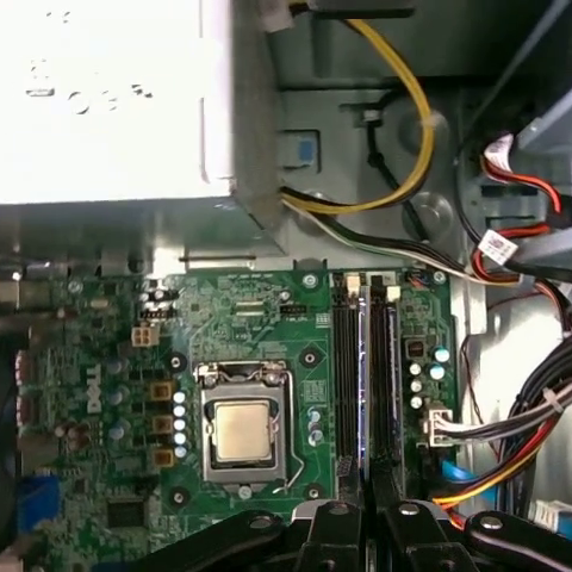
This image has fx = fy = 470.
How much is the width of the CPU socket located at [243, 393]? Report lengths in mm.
~45 mm
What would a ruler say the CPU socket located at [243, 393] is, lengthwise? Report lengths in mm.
~65 mm
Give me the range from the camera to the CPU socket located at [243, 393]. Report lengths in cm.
~25.8 cm
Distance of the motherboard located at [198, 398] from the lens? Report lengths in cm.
~26.1 cm
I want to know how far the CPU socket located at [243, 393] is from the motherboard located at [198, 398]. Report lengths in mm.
~26 mm
